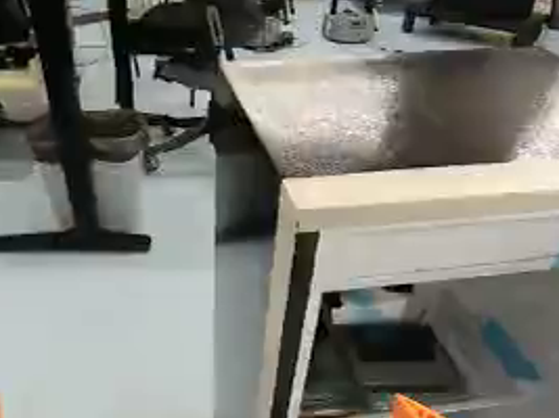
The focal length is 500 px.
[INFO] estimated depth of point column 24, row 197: 1.85m.
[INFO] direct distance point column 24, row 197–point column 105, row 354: 0.94m.
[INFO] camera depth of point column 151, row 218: 1.78m.
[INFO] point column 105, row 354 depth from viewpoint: 1.20m.
